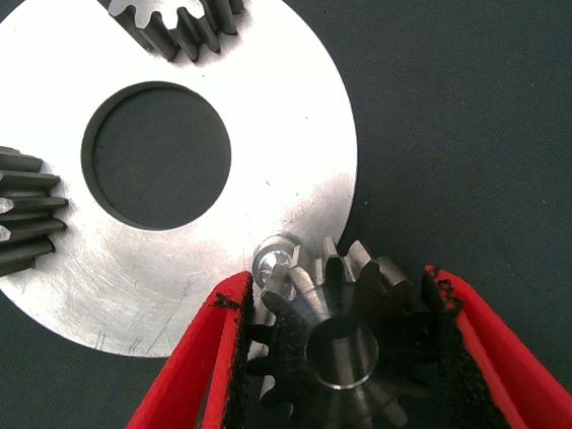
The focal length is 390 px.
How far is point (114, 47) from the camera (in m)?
0.133
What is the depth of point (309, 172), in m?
0.135
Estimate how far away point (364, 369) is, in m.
0.081
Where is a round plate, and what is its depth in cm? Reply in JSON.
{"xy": [121, 289], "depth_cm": 13.2}
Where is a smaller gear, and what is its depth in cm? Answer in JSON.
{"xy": [14, 205], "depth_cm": 10.7}
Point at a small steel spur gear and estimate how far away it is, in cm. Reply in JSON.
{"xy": [348, 340], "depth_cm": 8.5}
